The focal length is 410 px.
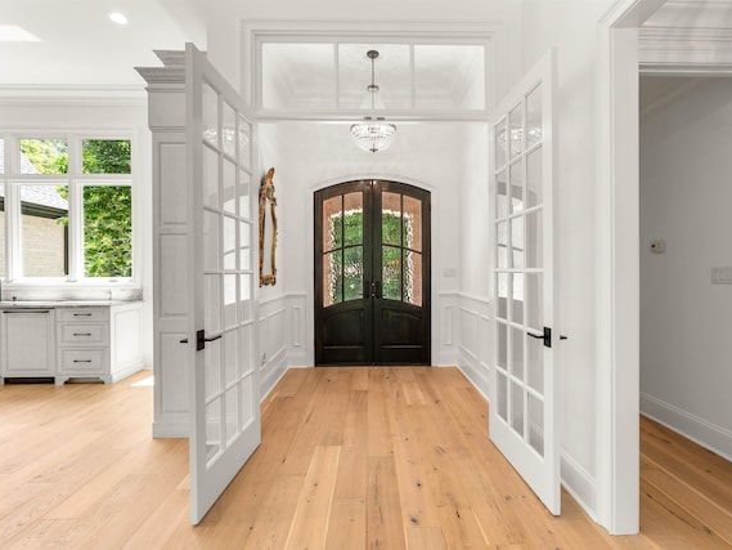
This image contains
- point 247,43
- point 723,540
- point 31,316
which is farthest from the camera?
point 31,316

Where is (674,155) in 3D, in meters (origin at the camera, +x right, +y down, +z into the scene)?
(2.39, -0.92, 3.06)

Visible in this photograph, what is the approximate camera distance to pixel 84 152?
521cm

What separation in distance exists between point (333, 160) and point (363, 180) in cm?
46

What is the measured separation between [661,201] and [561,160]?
59.8 inches

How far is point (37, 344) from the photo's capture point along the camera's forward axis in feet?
14.8

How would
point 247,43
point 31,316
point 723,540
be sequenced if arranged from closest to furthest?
point 723,540 → point 247,43 → point 31,316

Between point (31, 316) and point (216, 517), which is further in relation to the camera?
point (31, 316)

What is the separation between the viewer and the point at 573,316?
2208 millimetres

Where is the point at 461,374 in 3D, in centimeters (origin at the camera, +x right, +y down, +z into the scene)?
(114, 119, 483)

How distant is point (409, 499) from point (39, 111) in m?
6.09

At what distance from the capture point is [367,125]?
4.27 metres

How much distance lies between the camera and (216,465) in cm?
221

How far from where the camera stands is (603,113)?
6.21 feet

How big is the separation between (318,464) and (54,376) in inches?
142

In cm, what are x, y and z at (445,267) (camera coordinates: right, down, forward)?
(104, -10, 525)

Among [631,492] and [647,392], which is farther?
[647,392]

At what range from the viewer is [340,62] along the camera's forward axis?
297 cm

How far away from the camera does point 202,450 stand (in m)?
2.04

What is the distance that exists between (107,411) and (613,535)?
3.90 metres

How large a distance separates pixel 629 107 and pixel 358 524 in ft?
7.74

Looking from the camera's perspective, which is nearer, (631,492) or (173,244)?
(631,492)

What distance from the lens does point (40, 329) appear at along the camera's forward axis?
4.51 metres
